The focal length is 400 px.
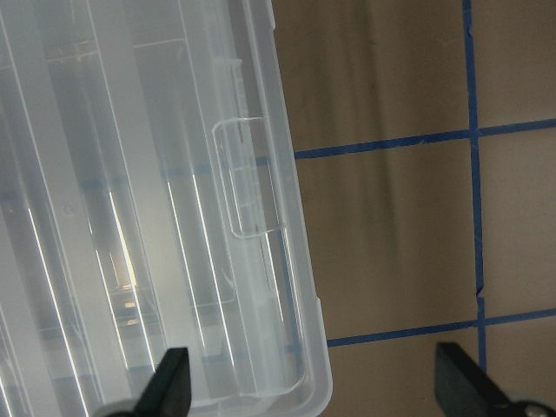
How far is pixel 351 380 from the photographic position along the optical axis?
528 mm

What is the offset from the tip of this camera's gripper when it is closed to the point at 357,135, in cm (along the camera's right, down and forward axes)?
(7.8, -14.3, 30.9)

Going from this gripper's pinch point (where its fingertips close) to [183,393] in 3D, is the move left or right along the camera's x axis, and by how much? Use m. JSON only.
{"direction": "left", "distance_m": 0.044}

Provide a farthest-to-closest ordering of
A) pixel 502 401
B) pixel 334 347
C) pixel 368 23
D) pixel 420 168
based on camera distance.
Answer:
pixel 334 347 → pixel 420 168 → pixel 368 23 → pixel 502 401

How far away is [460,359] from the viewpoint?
0.427ft

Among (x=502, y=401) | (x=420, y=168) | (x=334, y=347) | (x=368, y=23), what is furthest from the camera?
(x=334, y=347)

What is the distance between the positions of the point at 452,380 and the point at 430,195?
383 millimetres

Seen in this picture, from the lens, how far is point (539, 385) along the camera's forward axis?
21.22 inches

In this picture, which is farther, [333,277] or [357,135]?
[333,277]

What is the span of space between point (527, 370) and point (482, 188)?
0.259 metres

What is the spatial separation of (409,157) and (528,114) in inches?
5.81

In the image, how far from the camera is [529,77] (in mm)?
464

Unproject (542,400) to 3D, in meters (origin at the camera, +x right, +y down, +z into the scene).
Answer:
(0.354, 0.258, 0.539)

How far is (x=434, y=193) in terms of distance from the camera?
1.592 ft

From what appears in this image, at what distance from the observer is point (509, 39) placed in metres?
0.456

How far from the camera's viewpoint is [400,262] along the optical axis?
1.641ft

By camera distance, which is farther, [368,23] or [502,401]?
[368,23]

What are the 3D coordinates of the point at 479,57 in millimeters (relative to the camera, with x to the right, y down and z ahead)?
(227, -172, 458)

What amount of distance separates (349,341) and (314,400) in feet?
0.746

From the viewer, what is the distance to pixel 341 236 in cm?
49.1

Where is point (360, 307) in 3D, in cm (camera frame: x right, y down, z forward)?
(10.1, 12.4, 50.9)

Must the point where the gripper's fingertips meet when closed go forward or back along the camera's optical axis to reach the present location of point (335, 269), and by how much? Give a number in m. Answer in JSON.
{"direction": "forward", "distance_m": 0.339}

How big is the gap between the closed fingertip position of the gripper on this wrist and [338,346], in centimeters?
38.2

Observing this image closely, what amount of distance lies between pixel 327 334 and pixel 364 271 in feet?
0.308

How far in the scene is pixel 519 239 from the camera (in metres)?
0.499

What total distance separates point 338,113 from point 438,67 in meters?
0.124

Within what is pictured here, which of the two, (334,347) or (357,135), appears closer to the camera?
(357,135)
